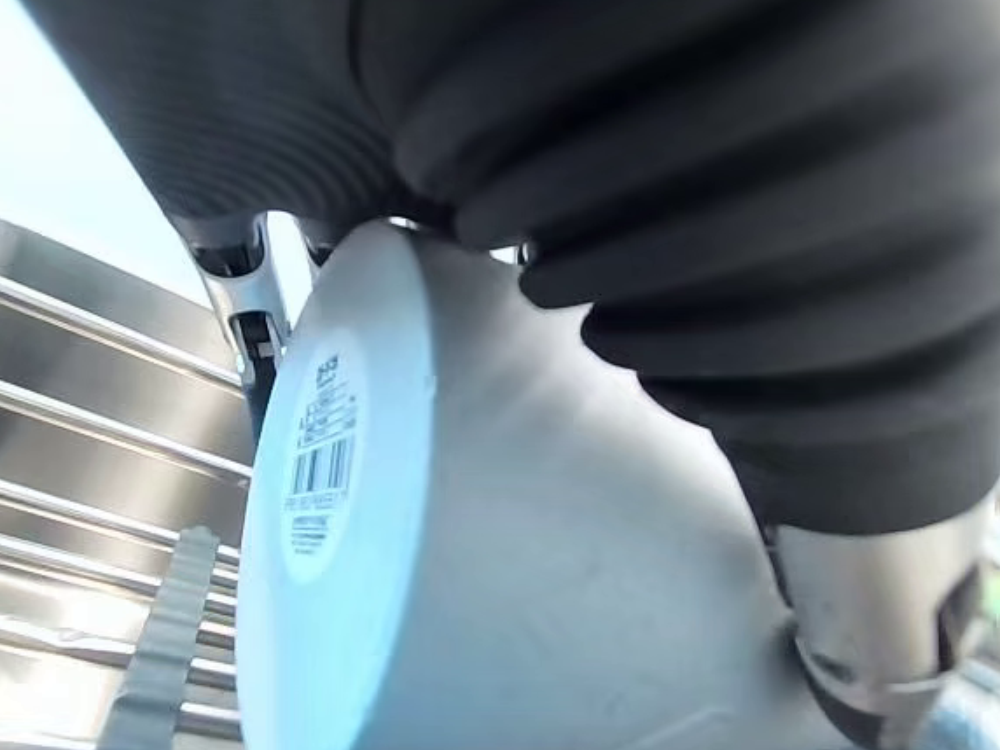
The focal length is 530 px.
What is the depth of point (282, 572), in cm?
8.9
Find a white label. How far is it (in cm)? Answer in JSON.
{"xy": [324, 499], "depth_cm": 7.9}
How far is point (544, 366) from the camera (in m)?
0.072
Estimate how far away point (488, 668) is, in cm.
6.7
